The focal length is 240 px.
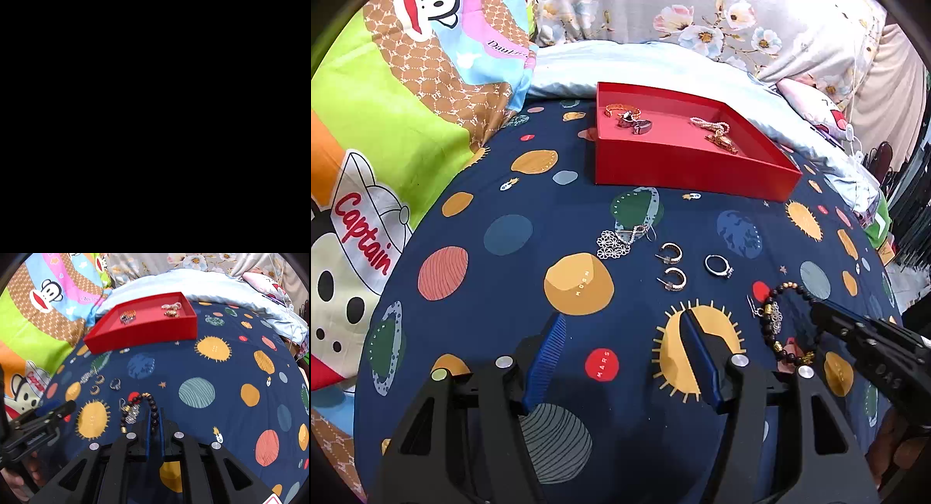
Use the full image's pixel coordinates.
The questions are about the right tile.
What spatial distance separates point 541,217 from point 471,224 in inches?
2.49

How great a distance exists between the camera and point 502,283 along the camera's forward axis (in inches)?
5.71

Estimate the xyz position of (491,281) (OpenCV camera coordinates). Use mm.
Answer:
(-88, 20, 144)

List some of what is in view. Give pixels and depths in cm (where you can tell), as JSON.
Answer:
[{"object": "cartoon-monkey blanket", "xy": [388, 128]}, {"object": "navy planet-print quilt", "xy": [529, 217], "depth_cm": 18.3}]

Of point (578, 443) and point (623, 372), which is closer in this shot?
point (578, 443)

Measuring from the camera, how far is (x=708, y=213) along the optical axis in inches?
8.34

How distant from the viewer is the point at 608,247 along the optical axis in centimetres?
17.4

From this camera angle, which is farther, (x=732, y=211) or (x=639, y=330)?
(x=732, y=211)

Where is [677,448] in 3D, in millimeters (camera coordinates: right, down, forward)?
(31, 109, 96)

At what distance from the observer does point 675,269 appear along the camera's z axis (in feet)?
0.55

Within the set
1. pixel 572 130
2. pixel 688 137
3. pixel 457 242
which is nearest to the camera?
pixel 457 242

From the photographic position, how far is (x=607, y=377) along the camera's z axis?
119mm

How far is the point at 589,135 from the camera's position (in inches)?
11.07

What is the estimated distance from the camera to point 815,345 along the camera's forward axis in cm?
14.1

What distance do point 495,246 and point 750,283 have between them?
0.20 m

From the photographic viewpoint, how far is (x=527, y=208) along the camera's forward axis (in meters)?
0.19

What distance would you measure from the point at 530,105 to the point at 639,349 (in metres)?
0.44

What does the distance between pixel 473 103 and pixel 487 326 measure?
1.008ft
